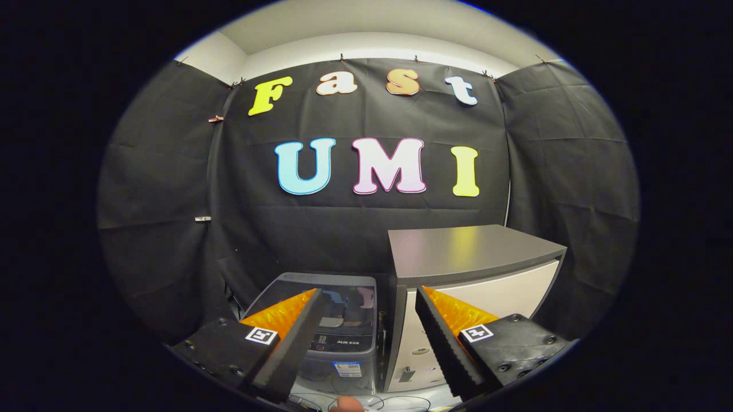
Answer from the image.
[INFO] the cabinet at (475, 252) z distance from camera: 315 millimetres.
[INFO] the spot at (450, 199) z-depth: 877 millimetres.
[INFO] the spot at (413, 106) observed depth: 833 millimetres.
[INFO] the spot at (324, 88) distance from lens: 819 millimetres.
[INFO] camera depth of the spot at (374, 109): 835 millimetres.
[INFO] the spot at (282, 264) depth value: 911 millimetres.
